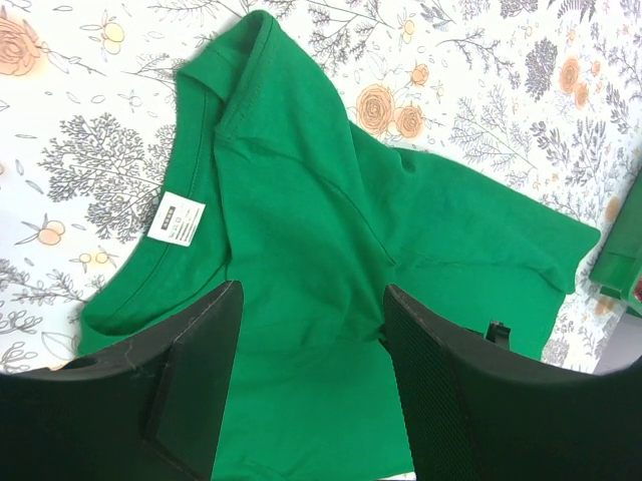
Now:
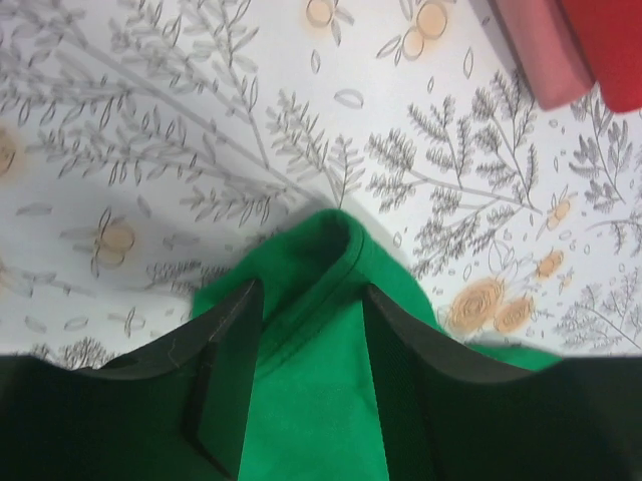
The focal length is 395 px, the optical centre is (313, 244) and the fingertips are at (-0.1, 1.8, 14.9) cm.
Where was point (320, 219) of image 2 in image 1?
[246, 20]
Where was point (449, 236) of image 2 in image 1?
[332, 44]
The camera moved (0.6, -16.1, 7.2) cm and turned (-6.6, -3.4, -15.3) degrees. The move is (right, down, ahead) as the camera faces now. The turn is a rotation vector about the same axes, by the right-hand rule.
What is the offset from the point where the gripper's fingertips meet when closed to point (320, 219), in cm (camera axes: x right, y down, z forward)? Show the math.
Same point in image 1: (246, 20)
Lens distortion: small
With the camera's turn undone = (246, 20) rotated by (6.6, 3.4, 15.3) degrees = (338, -51)
Shift in y = -51 − 219 = -270 px
Pixels from centre = -51 − 244 = -295 px
Depth = (focal length × move down − pixels from centre × move ahead) ÷ shift = (395 × (-16.1) − (-295) × 7.2) ÷ (-270) = (-6359.5 − (-2124)) ÷ (-270) = -4235.5 ÷ (-270) = 15.7 cm
Right of the camera = (x − centre x) × depth ÷ focal length = (320 − 313) × 15.7 ÷ 395 = 0.3 cm
Down from the camera = (y − centre y) × depth ÷ focal length = (219 − 244) × 15.7 ÷ 395 = -1.0 cm
From the fingertips = (right, down, depth) − fingertips = (0.3, -1.0, 15.7) − (-0.1, 1.8, 14.9) = (0.4, -2.8, 0.8) cm
Between the fingers? no
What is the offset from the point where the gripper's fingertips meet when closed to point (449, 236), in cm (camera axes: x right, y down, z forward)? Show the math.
Same point in image 1: (332, 44)
Lens distortion: small
With the camera's turn undone = (332, 44) rotated by (6.6, 3.4, 15.3) degrees = (420, -2)
Shift in y = -2 − 236 = -238 px
Pixels from centre = -2 − 244 = -246 px
Depth = (focal length × move down − pixels from centre × move ahead) ÷ shift = (395 × (-16.1) − (-246) × 7.2) ÷ (-238) = (-6359.5 − (-1771.2)) ÷ (-238) = -4588.3 ÷ (-238) = 19.3 cm
Right of the camera = (x − centre x) × depth ÷ focal length = (449 − 313) × 19.3 ÷ 395 = 6.6 cm
Down from the camera = (y − centre y) × depth ÷ focal length = (236 − 244) × 19.3 ÷ 395 = -0.4 cm
From the fingertips = (right, down, depth) − fingertips = (6.6, -0.4, 19.3) − (-0.1, 1.8, 14.9) = (6.7, -2.2, 4.4) cm
Between the fingers? no
